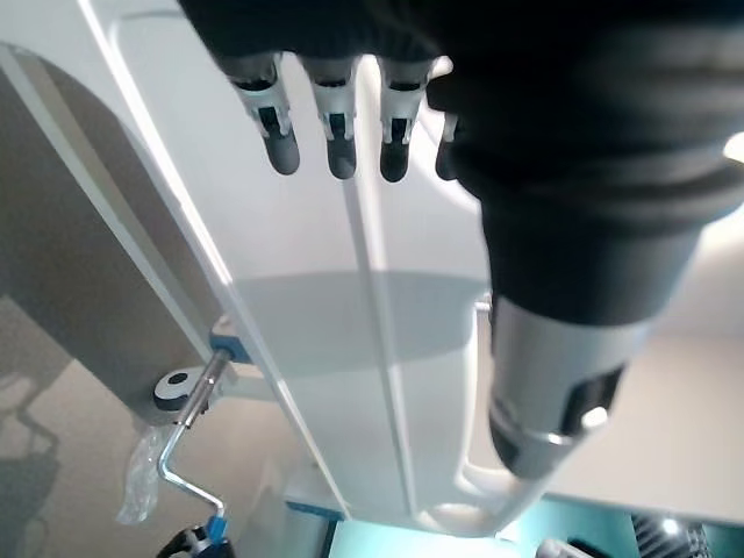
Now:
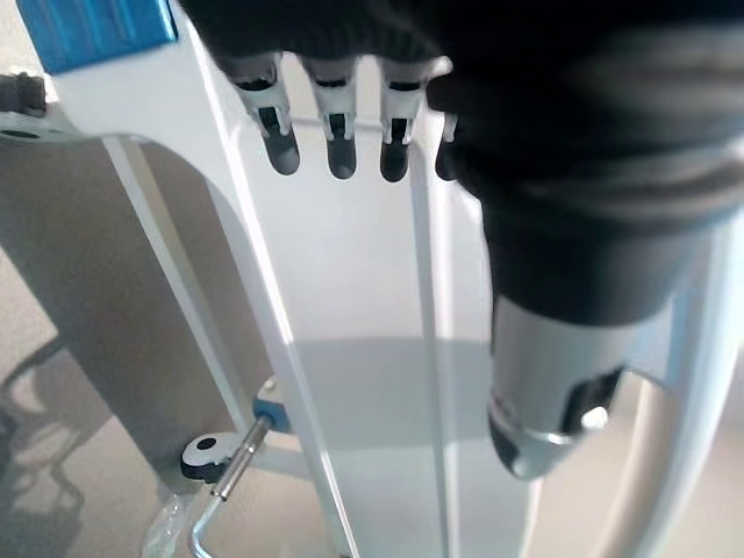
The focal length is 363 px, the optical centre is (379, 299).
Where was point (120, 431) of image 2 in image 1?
[84, 374]
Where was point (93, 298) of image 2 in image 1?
[27, 241]
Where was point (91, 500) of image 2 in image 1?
[65, 439]
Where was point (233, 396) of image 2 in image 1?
[195, 335]
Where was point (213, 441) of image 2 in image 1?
[184, 375]
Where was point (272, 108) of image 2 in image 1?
on the gripper
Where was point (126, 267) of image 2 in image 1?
[58, 206]
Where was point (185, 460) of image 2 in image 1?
[158, 395]
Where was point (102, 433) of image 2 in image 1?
[66, 376]
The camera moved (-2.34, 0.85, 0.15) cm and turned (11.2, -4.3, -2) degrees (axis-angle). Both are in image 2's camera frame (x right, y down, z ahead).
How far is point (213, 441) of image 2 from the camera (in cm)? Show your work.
Match in image 1: (184, 375)
Lens distortion: small
Corrected for the turn = (184, 375) rotated by (-11.2, 4.3, 2) degrees = (204, 442)
Disparity in x = 204 - 213 = -9 px, too small to triangulate
Depth by eye ≈ 73.1 cm
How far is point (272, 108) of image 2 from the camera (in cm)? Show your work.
Match in image 1: it moves with the camera, so can't triangulate
Depth by eye ≈ 12.9 cm
